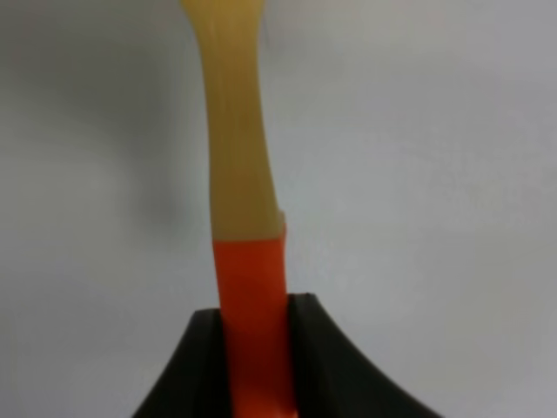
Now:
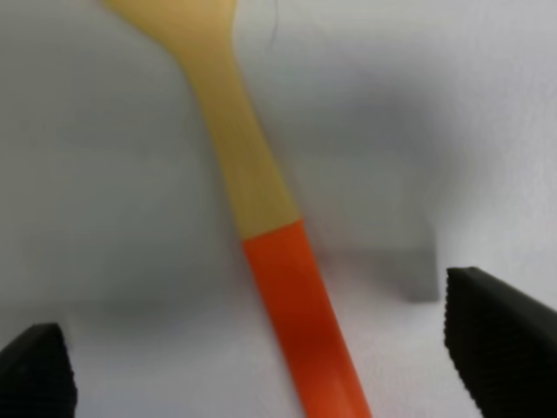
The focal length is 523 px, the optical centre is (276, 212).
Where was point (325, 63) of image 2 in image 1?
out of view
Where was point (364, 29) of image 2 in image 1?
out of view
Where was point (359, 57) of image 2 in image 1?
out of view
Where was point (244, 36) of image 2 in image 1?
out of view
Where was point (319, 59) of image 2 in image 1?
out of view
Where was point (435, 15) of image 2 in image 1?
out of view
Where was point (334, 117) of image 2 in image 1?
out of view
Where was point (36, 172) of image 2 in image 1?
out of view
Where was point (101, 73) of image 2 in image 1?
out of view
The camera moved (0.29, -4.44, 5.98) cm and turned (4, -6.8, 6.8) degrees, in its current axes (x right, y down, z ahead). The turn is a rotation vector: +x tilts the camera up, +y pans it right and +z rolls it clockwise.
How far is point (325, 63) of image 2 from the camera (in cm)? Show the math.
In image 1: out of view, so can't triangulate
Estimated depth ≈ 11.8 cm
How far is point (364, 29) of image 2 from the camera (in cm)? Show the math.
In image 1: out of view, so can't triangulate
Estimated depth ≈ 11.6 cm
